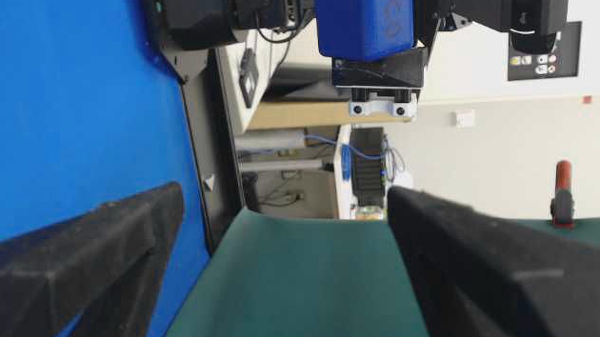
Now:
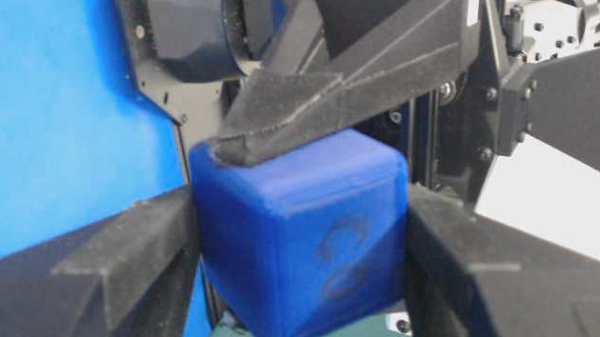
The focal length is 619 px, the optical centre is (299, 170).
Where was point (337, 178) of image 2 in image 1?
out of view
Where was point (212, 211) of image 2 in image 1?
[336, 4]
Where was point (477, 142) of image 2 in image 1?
[431, 10]
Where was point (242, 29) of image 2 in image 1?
[232, 6]
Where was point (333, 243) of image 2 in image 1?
[390, 9]
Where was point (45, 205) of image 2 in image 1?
[106, 130]
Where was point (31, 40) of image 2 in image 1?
[94, 6]
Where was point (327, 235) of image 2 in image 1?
[388, 5]
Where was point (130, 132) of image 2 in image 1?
[152, 85]
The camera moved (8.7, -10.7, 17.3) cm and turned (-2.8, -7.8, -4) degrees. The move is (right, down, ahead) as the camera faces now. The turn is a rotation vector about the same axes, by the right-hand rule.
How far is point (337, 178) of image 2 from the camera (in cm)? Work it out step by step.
Same point in image 1: out of view, so can't triangulate
Depth by eye ≈ 12.6 cm
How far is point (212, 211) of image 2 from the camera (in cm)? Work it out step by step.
Same point in image 1: (336, 4)
Lens distortion: small
Corrected for the turn = (336, 4) rotated by (2.8, 7.8, 4) degrees = (436, -26)
Parallax in y = -26 - 211 = -237 px
Pixels from centre = -26 - 170 = -196 px
Depth = (focal length × move down - pixels from centre × move ahead) / parallax = (619 × (-10.7) - (-196) × 17.3) / (-237) = (-6623.3 - (-3390.8)) / (-237) = -3232.5 / (-237) = 13.6 cm
